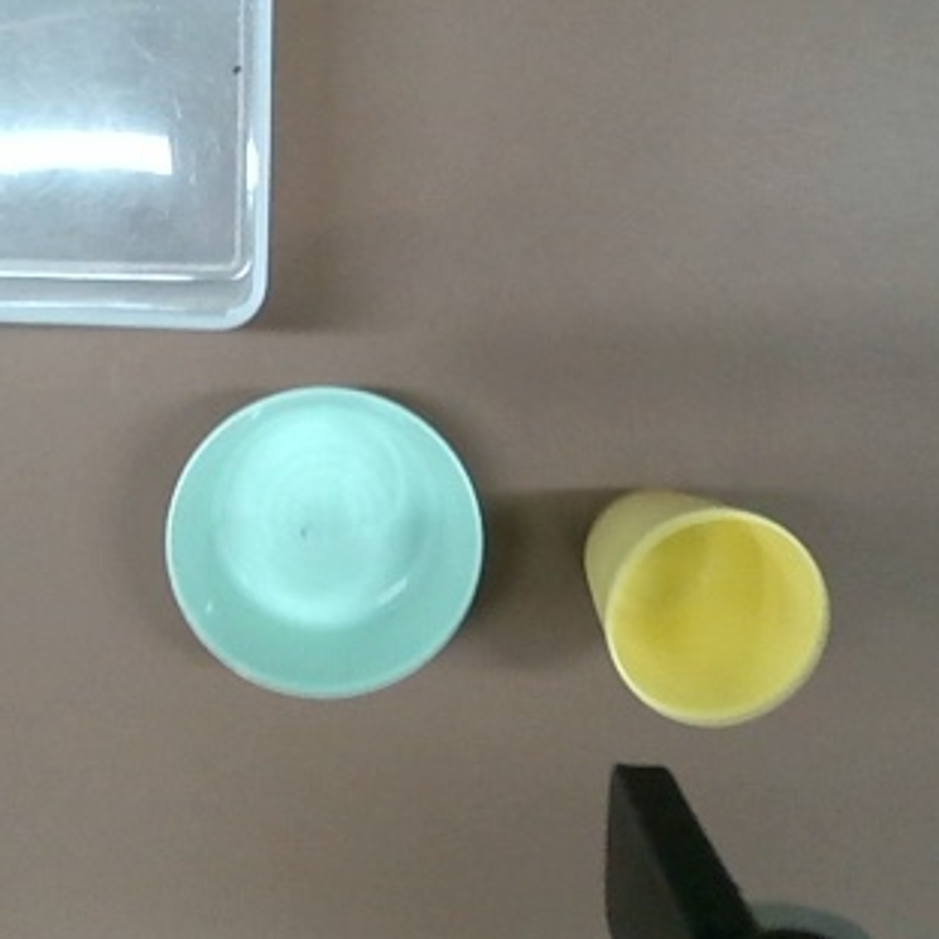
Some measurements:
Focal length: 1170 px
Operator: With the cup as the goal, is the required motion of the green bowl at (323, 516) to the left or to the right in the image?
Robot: right
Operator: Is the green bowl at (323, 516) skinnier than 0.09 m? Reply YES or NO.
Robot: NO
